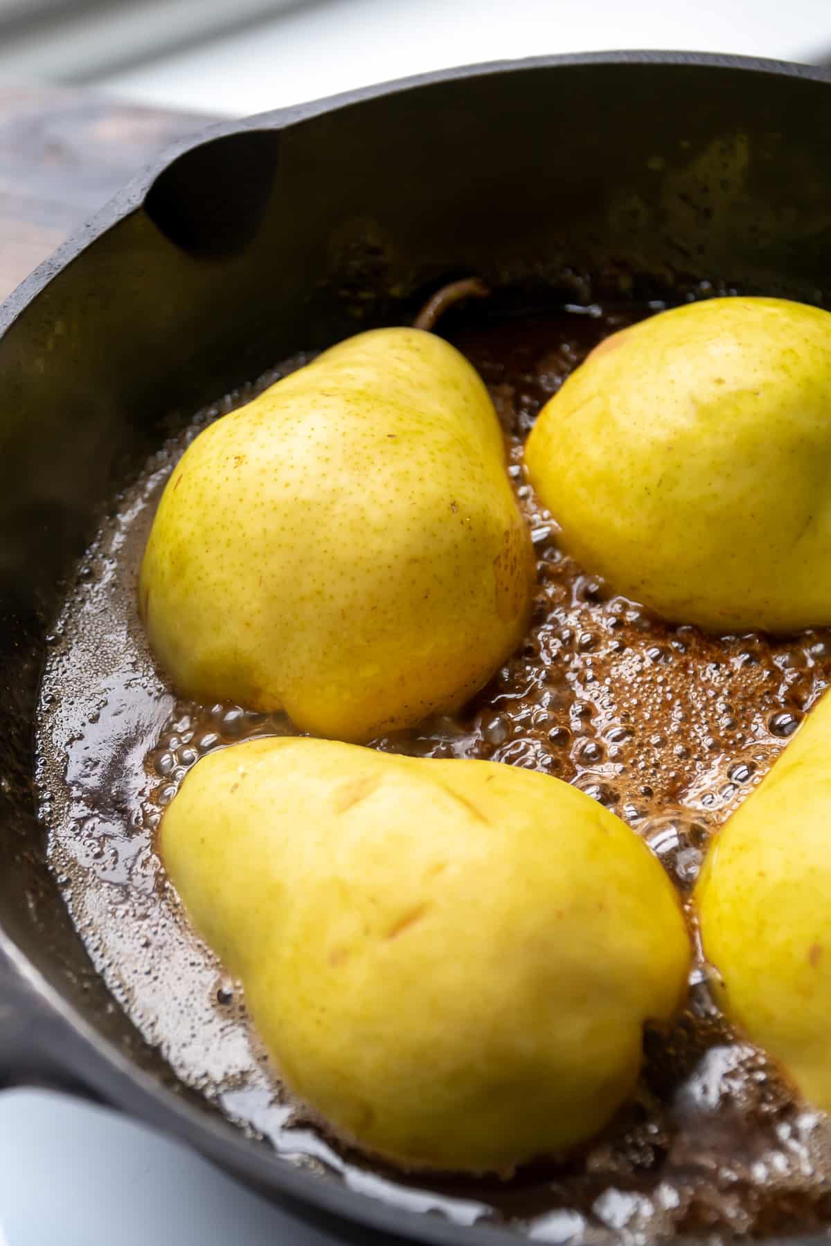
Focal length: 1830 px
So which is further, the yellow pear at (x=430, y=943) or the pear stem? -> The pear stem
What width must the gripper clear to close on the yellow pear at (x=430, y=943) (centimeters)? -> 6.3 cm
